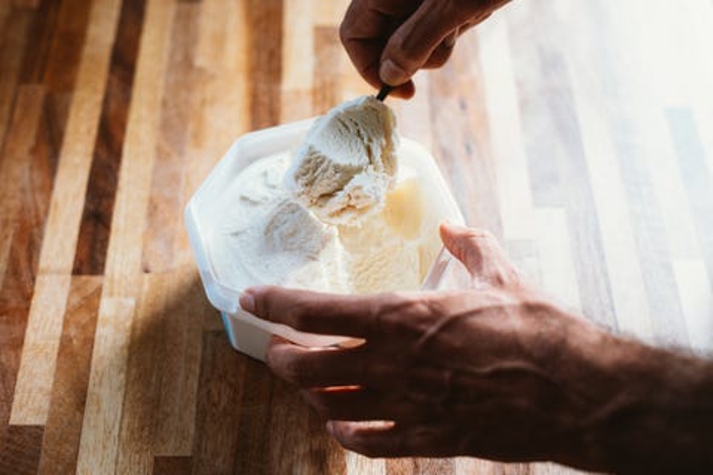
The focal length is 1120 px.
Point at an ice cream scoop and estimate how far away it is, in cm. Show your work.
Position in the image: (346, 162)
Opposite edges: (318, 217), (379, 101)
Size in pixels = sqrt((379 - 318)^2 + (217 - 101)^2) = 131 px
Real size: about 7.2 cm
Distance from the camera = focal length * real size / size in pixels = 1120 * 7.2 / 131 = 61.6 cm
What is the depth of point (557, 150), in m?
0.761
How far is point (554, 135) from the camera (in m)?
0.767
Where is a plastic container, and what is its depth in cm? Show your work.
Position in the image: (207, 223)
Opposite edges: (195, 256), (453, 199)
Size in pixels = sqrt((453 - 195)^2 + (256 - 199)^2) = 264 px
Real size: about 15.3 cm
Distance from the camera = focal length * real size / size in pixels = 1120 * 15.3 / 264 = 64.9 cm
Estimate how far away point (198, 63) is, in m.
0.791
